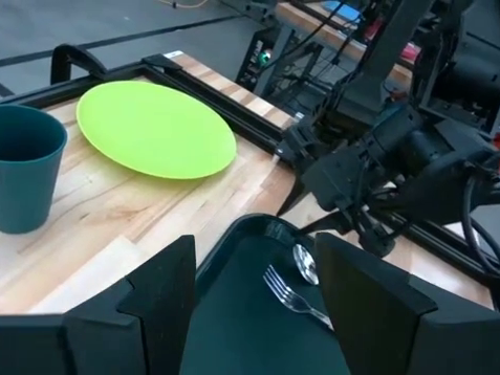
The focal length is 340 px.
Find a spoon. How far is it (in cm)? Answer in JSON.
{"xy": [305, 261], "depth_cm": 43.8}
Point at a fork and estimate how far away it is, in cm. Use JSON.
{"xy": [296, 303], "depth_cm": 39.5}
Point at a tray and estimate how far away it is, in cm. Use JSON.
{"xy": [252, 337], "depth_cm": 34.7}
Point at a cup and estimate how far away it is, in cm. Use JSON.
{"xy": [8, 135], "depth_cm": 32.5}
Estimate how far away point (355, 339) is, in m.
0.08
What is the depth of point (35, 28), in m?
2.38
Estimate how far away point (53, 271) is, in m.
0.33
